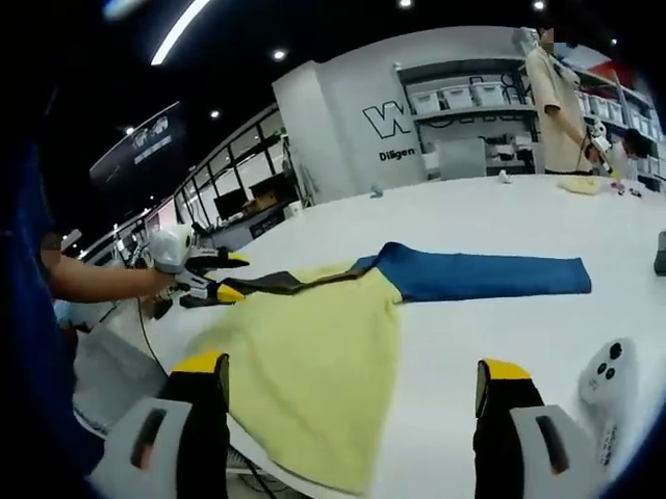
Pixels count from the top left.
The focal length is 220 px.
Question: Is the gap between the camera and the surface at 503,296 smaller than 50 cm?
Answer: Yes.

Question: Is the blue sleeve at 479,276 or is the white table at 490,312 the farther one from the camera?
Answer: I think the blue sleeve.

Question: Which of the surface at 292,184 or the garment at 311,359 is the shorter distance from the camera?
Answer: Should be the garment at 311,359.

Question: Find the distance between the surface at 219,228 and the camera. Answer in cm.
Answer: The camera is 274.8 cm from the surface at 219,228.

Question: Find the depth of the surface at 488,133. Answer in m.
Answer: Maybe 1.874 m.

